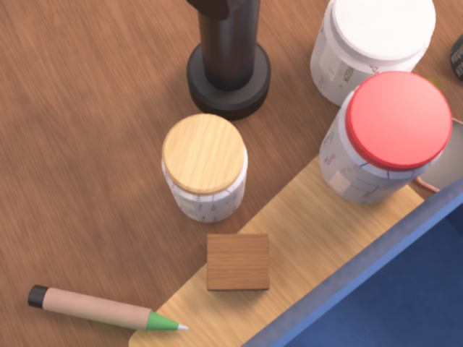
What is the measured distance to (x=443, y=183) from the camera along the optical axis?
47.0 centimetres

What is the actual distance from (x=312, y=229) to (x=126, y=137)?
19.0cm

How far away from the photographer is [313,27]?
1.701ft

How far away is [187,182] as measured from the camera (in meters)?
0.361

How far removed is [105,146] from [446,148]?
0.311 metres

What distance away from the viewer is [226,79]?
44.0 centimetres

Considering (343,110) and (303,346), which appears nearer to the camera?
(343,110)

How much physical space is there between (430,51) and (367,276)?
30.8 centimetres

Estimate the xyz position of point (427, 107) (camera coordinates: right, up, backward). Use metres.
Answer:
(0.139, 0.047, -0.374)

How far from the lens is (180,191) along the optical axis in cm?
37.8

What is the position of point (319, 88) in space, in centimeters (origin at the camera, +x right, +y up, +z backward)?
(8.2, 7.9, -49.2)

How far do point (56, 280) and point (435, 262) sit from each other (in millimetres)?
327

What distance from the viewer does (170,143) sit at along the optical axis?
14.49 inches

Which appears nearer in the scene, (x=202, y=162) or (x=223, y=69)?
(x=202, y=162)

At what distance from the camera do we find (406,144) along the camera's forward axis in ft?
1.205

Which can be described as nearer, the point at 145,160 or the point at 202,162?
the point at 202,162

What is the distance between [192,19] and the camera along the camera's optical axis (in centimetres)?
52.1
